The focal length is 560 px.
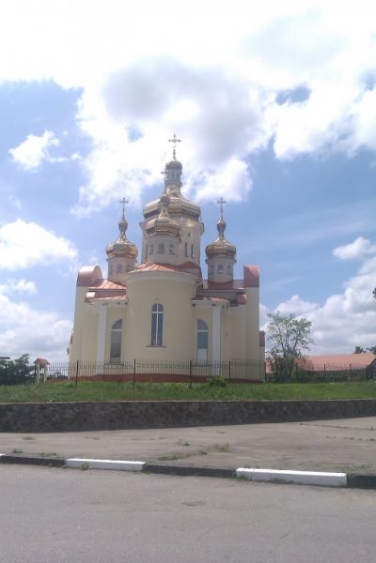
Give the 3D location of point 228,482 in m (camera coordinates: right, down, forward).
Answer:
(0.52, 2.55, 7.12)

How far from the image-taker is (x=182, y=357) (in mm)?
26609

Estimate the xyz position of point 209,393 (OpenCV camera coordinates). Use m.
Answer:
(0.69, 3.67, 18.45)

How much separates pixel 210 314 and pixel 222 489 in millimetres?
21207

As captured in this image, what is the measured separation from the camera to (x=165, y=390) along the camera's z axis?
18.2 metres

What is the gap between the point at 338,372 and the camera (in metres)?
27.4

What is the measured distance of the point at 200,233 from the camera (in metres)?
35.7

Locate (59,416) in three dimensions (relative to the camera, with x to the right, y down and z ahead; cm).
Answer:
(-338, 356, 1488)

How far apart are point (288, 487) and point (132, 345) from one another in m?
20.0

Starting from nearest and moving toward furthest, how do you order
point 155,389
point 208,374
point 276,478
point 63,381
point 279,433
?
point 276,478 → point 279,433 → point 155,389 → point 63,381 → point 208,374

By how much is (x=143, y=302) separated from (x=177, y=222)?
6.41 metres

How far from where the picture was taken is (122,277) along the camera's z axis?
1159 inches

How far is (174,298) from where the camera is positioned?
26938 millimetres

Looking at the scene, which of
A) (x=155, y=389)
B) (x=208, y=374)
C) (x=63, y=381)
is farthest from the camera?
(x=208, y=374)

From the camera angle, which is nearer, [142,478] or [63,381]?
[142,478]

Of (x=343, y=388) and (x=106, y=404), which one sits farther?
(x=343, y=388)

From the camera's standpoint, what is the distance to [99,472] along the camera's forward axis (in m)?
8.02

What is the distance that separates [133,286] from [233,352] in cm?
683

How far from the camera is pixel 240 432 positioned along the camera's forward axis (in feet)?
46.3

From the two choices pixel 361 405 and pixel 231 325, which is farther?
pixel 231 325

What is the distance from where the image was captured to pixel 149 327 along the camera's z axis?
87.2ft

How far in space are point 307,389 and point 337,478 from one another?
48.2ft

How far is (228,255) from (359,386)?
12956mm
